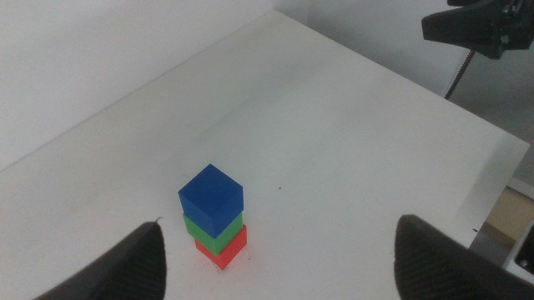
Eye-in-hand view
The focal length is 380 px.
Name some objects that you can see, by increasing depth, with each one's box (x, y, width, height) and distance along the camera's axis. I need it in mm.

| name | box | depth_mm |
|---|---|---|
| blue cube | [179, 164, 65, 74] | 412 |
| green cube | [183, 213, 60, 43] | 450 |
| red cube | [195, 225, 52, 45] | 501 |

